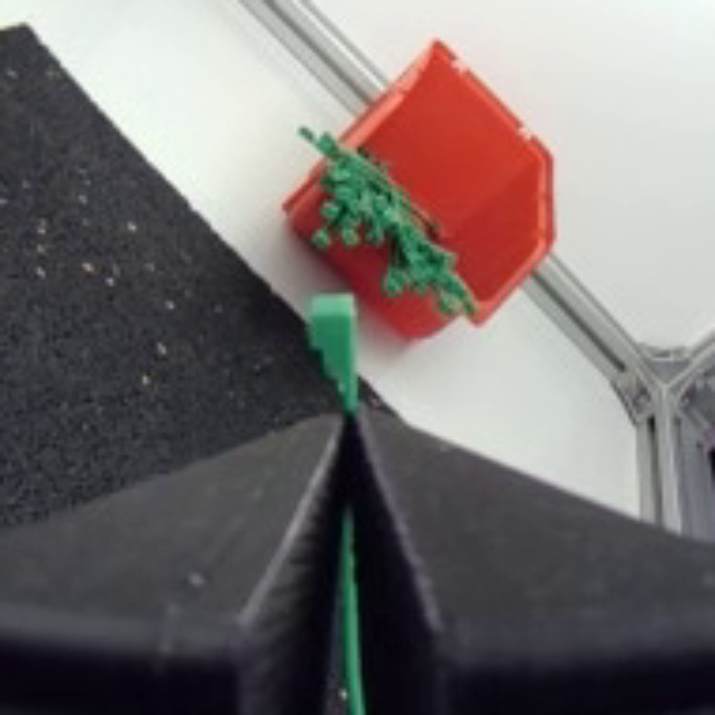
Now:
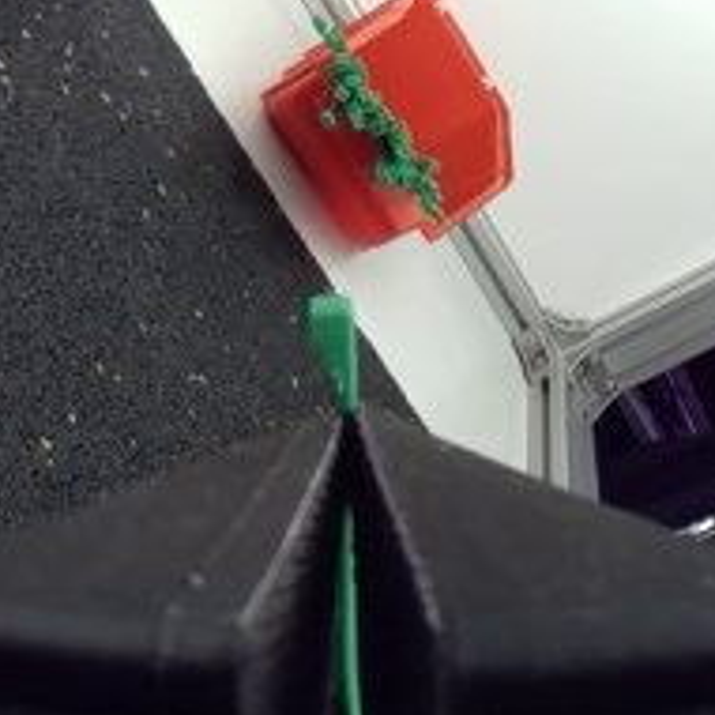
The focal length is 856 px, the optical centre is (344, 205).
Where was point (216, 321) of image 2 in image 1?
hidden
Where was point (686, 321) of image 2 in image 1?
out of view
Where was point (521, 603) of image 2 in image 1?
on the gripper
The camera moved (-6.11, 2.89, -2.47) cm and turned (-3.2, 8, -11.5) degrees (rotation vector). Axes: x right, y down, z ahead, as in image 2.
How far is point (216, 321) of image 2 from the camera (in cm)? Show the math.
Same point in image 1: hidden, so can't triangulate
Depth: about 38.8 cm
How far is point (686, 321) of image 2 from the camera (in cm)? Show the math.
Same point in image 1: out of view, so can't triangulate
Depth: about 85.5 cm
